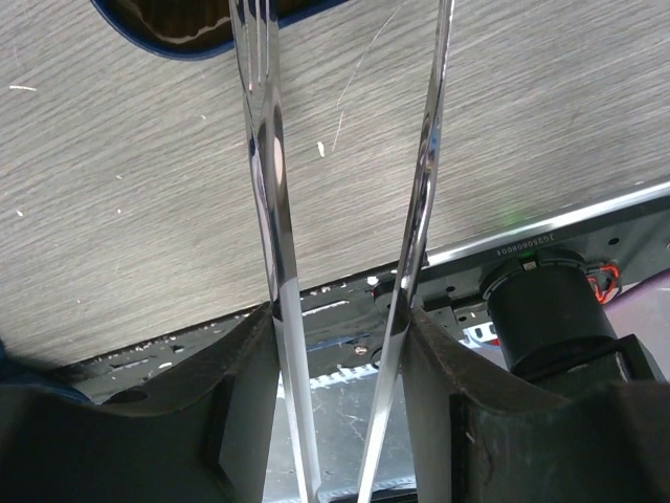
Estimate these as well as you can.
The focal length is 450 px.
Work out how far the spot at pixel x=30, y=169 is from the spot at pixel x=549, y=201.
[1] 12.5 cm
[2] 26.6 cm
[2]
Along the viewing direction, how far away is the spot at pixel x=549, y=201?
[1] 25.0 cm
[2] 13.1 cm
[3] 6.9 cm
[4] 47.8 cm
[1]
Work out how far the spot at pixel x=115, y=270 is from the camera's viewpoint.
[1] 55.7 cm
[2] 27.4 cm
[2]
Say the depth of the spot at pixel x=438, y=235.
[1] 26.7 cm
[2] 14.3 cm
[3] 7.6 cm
[1]
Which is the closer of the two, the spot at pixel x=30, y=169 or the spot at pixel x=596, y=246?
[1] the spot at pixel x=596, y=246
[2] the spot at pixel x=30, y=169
[2]
